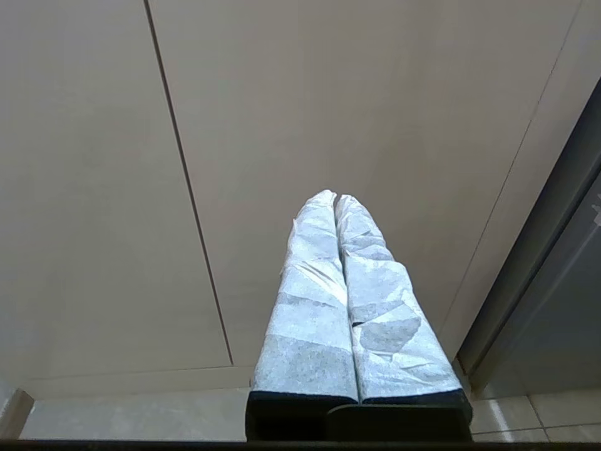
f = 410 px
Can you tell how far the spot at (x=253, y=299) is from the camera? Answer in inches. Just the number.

25.7

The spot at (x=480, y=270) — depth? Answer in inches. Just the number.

25.3

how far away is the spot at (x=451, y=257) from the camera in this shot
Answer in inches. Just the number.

24.2

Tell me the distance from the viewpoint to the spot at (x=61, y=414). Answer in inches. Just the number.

34.0

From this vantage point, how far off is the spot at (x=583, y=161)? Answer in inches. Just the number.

19.2

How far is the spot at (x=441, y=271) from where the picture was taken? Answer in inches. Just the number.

25.1

